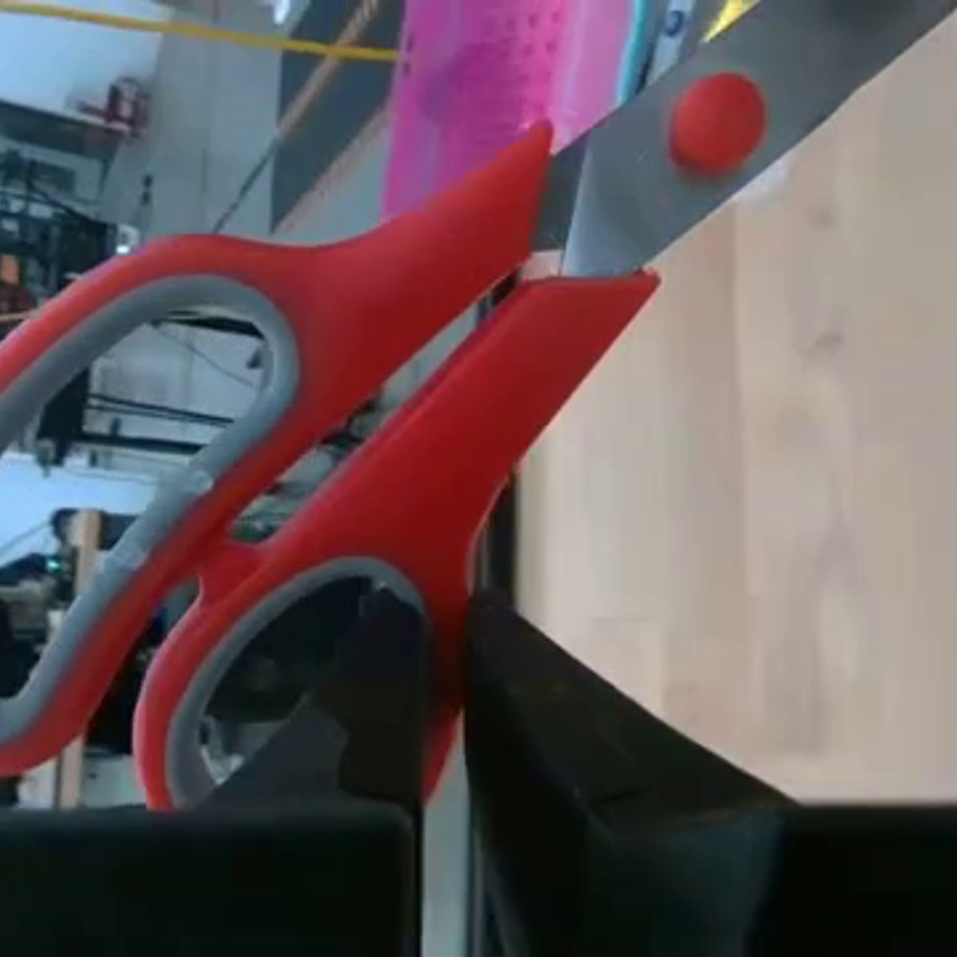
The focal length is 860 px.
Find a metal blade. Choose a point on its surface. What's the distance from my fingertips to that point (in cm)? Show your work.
Where the fingertips would meet: pixel (445, 637), depth ~ 11.0 cm
Metal blade: pixel (812, 49), depth ~ 9.4 cm
Forward = object depth - fingertip depth = 9.4 - 11.0 = -1.6 cm
Right of the fingertips ~ 3.9 cm
Down from the fingertips ~ -6.7 cm
Straight-line distance = sqrt(forward**2 + right**2 + down**2) = sqrt((-1.6)**2 + 3.9**2 + (-6.7)**2) = 7.9 cm
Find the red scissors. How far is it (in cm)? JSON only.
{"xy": [349, 301], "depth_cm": 9.2}
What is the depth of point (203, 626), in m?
0.099
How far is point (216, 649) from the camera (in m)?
0.099
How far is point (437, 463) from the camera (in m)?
0.100
